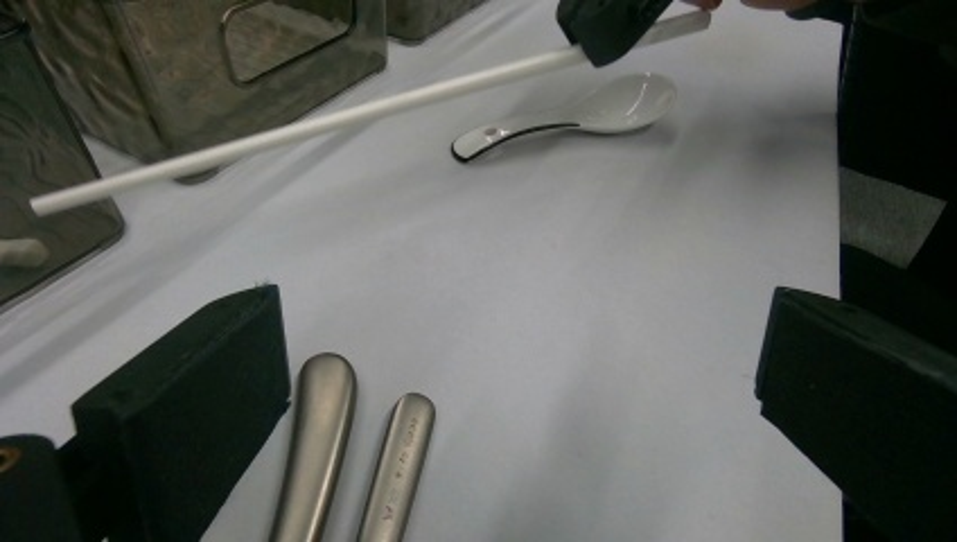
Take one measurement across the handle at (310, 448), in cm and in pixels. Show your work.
Physical span ≈ 1.5 cm
Endpoints: (291, 445), (345, 455)
Span in the image = √((345 − 291)² + (455 − 445)²) = 55 px
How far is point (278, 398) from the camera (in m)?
0.083
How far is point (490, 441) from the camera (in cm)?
15.1
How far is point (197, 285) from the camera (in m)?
0.179
